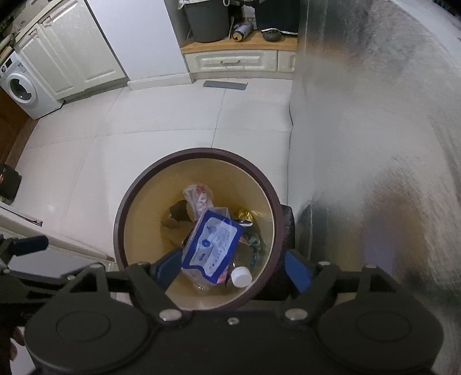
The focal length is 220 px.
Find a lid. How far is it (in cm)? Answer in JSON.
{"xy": [241, 276], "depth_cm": 31.9}
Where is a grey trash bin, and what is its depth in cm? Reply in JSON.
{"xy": [209, 16], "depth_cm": 73.1}
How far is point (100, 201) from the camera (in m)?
0.896
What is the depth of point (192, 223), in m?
0.407
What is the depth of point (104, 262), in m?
0.693
